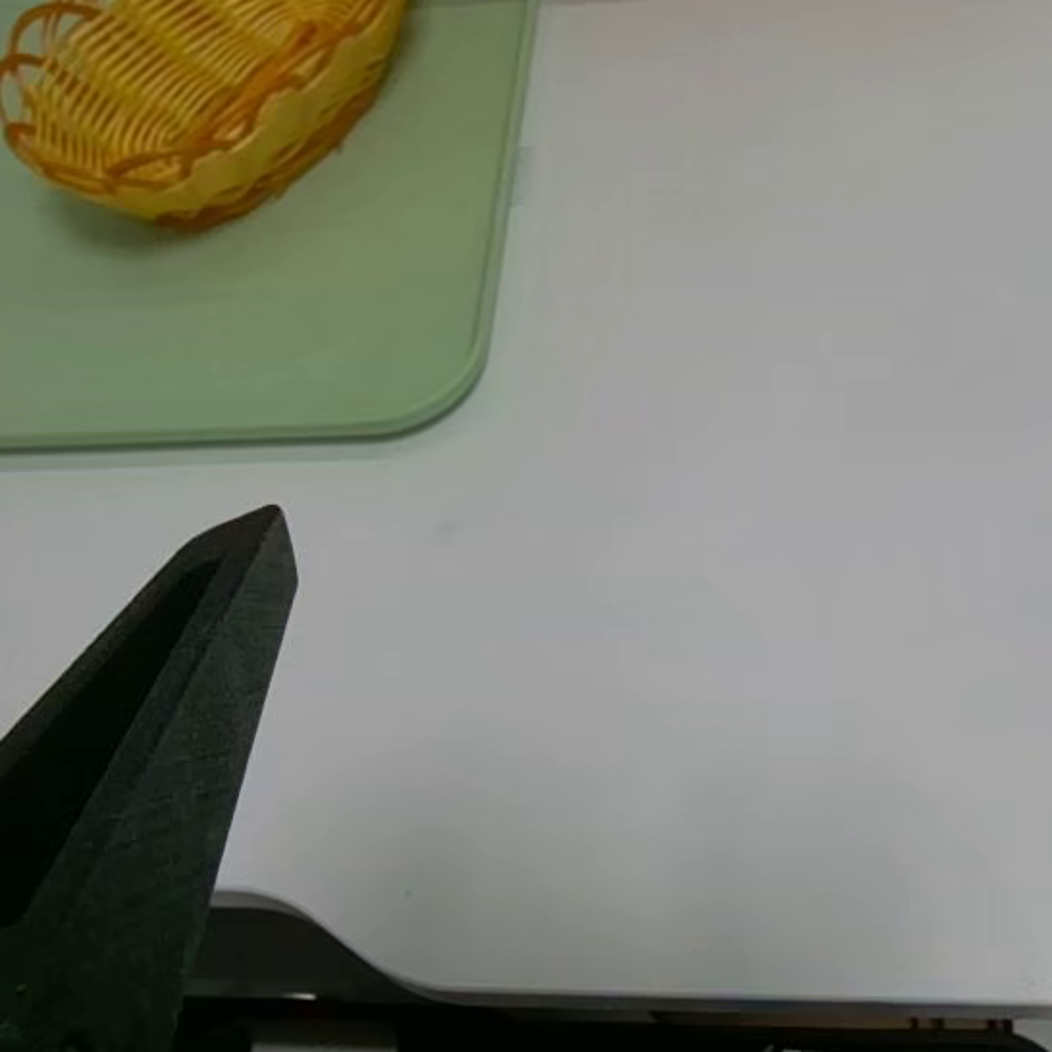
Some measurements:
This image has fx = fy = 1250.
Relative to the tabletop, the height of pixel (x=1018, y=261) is 0.0 inches.
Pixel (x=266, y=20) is 0.8 inches above the tabletop.
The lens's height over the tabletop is 12.3 inches.
